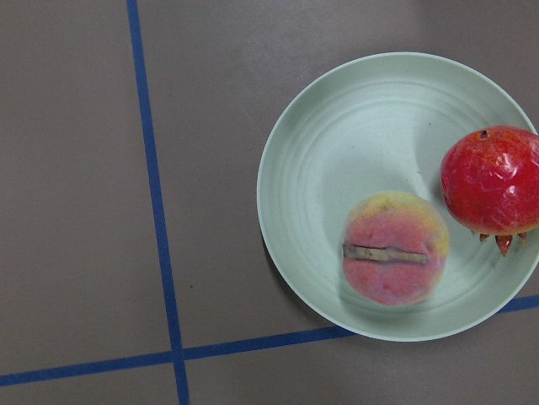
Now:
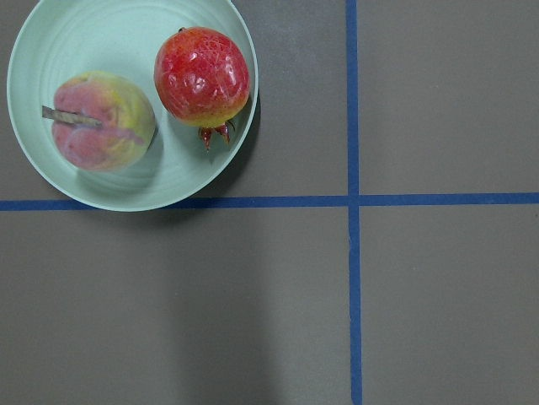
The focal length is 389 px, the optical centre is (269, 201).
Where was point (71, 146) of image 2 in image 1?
[386, 286]
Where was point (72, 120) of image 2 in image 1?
[387, 257]
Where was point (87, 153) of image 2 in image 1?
[406, 293]
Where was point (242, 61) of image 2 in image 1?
out of view
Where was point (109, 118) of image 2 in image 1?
[430, 249]
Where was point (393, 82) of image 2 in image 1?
out of view
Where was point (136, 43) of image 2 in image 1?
[376, 143]
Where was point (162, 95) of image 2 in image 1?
[477, 211]
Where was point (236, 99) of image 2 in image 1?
out of view
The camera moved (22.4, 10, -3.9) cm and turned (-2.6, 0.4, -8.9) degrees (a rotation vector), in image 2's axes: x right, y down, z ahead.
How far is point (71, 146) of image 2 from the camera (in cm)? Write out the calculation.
In image 1: (386, 286)
Lens distortion: small
Corrected for the turn = (386, 286) rotated by (2.6, -0.4, 8.9) degrees = (369, 284)
Shift in x = 369 - 71 = 298 px
Pixels from centre = 369 - 269 = 100 px
Depth = (focal length * move right - pixels from centre * move ahead) / shift = (389 * 22.4 - 100 * (-3.9)) / 298 = (8713.6 - (-390)) / 298 = 9103.6 / 298 = 30.5 cm
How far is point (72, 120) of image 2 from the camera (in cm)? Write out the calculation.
In image 1: (387, 257)
Lens distortion: small
Corrected for the turn = (387, 257) rotated by (2.6, -0.4, 8.9) degrees = (375, 256)
Shift in x = 375 - 72 = 303 px
Pixels from centre = 375 - 269 = 106 px
Depth = (focal length * move right - pixels from centre * move ahead) / shift = (389 * 22.4 - 106 * (-3.9)) / 303 = (8713.6 - (-413.4)) / 303 = 9127 / 303 = 30.1 cm
